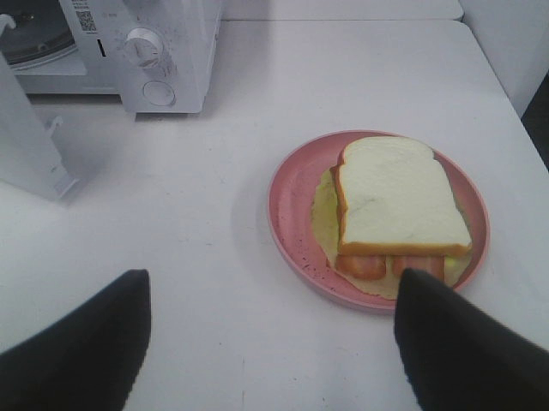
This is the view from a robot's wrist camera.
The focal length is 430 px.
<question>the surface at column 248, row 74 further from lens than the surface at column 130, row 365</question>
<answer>Yes</answer>
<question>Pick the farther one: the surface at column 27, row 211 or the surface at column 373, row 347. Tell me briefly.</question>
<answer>I think the surface at column 27, row 211.</answer>
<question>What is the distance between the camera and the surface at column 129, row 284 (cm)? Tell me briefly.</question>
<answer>10.4 centimeters.</answer>
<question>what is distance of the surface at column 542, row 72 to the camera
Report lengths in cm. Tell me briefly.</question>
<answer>The surface at column 542, row 72 sits about 53.0 centimeters away.</answer>
